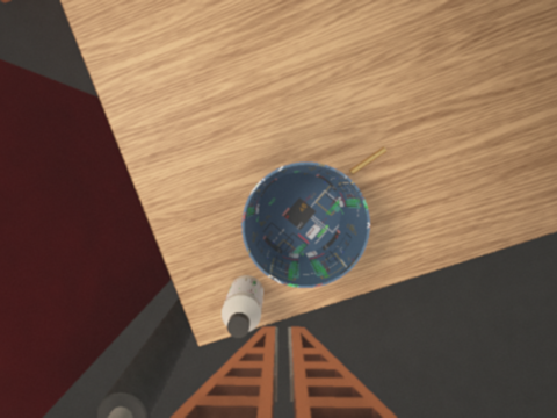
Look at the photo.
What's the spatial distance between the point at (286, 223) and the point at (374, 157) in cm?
17.5
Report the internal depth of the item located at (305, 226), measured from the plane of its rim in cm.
11.3
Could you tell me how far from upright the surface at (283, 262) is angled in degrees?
7
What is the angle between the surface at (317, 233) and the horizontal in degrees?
0
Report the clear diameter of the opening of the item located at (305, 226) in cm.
15.8
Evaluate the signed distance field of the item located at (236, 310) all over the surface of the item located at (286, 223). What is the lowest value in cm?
5.1
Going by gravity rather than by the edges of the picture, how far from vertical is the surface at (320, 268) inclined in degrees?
5
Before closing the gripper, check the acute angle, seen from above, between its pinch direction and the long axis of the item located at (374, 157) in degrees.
34
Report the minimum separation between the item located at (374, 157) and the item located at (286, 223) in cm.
3.4
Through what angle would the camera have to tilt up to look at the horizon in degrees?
82
